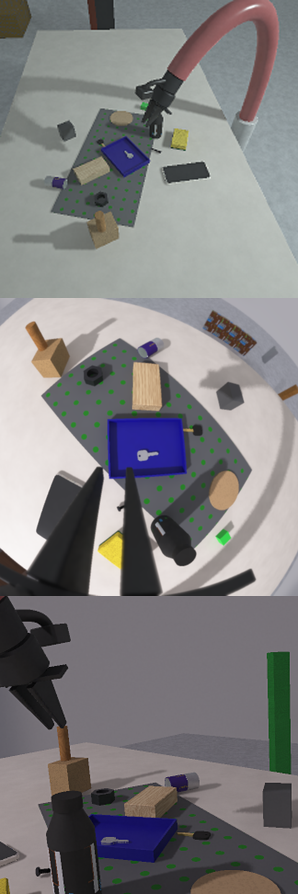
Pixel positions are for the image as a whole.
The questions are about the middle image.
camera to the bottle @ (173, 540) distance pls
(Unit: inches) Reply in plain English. The camera is separated from the bottle @ (173, 540) by 6.8 in.
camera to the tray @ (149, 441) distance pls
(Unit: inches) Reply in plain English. The camera is separated from the tray @ (149, 441) by 11.0 in.
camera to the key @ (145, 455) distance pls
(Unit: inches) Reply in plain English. The camera is separated from the key @ (145, 455) by 10.6 in.
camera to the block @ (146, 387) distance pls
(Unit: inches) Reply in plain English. The camera is separated from the block @ (146, 387) by 10.5 in.
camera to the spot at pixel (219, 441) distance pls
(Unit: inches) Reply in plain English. The camera is separated from the spot at pixel (219, 441) by 12.3 in.
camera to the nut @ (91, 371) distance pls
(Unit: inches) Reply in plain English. The camera is separated from the nut @ (91, 371) by 10.7 in.
